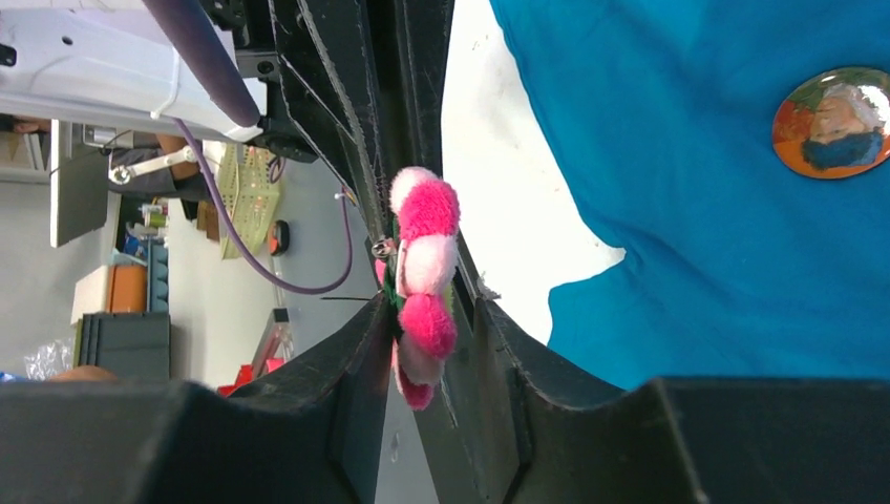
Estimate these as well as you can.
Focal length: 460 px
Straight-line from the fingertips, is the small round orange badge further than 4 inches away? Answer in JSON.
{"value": true}

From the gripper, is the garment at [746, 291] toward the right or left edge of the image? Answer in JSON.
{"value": "right"}

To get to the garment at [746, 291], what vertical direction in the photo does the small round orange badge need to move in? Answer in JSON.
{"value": "down"}

